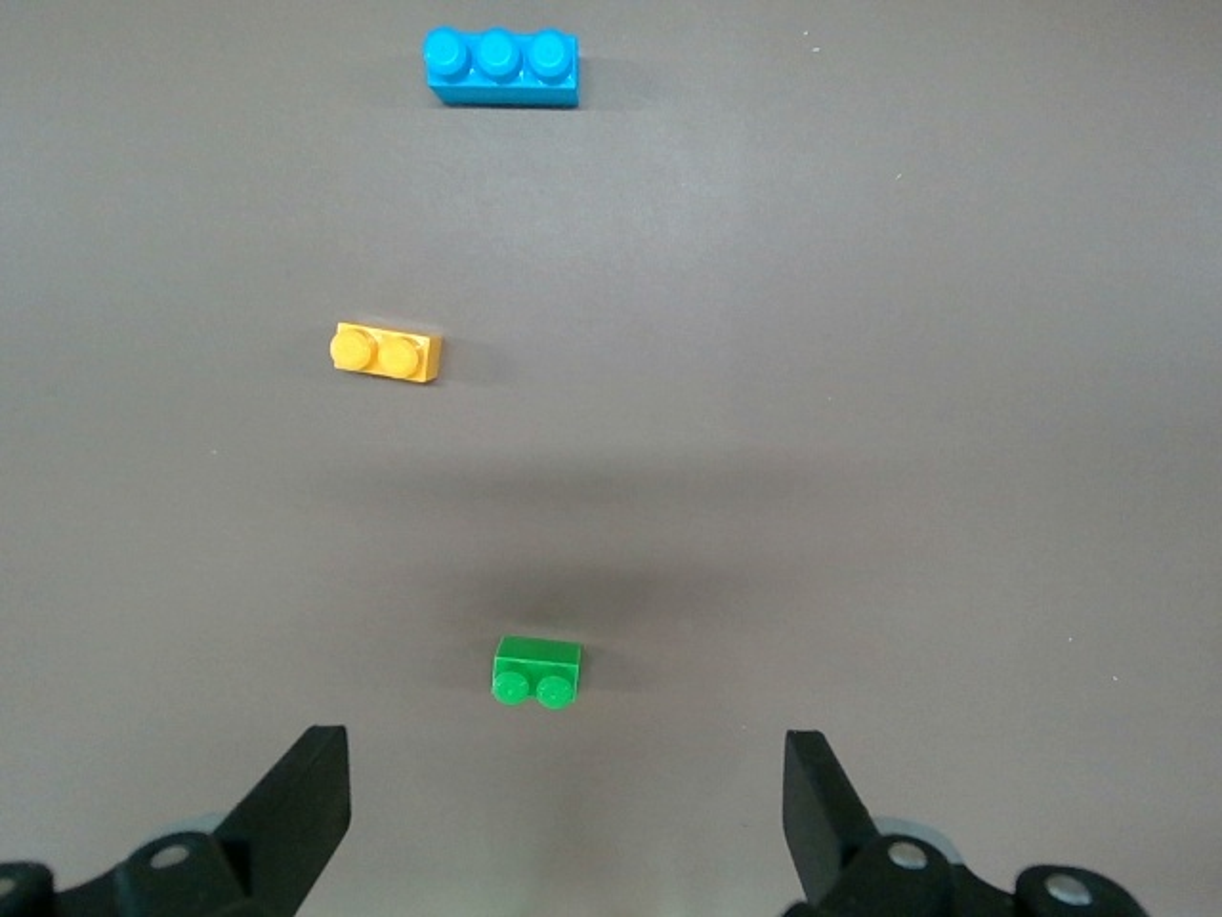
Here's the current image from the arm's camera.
the green two-stud brick at x=537, y=673 vs the blue three-stud brick at x=499, y=65 farther: The green two-stud brick.
